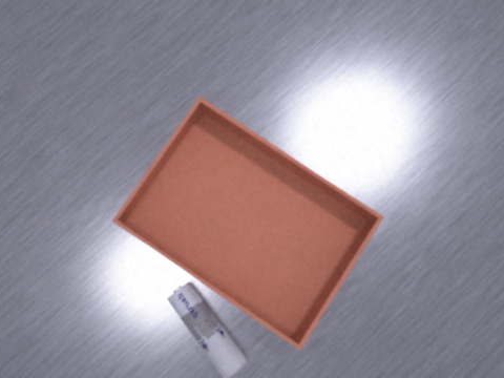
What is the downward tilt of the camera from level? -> about 81°
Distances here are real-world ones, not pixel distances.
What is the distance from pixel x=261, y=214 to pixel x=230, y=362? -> about 4.3 inches
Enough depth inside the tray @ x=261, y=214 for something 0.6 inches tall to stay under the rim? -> yes
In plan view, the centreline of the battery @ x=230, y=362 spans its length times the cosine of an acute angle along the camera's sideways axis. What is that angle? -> about 52°
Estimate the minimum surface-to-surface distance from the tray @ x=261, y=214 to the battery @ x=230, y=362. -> about 0.2 inches
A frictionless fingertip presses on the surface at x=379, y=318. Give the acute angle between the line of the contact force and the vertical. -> about 0°
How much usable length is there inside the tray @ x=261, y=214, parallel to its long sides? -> about 6.0 inches
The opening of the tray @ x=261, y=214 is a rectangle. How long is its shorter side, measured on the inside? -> about 4.1 inches
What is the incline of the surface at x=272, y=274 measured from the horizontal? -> about 0°
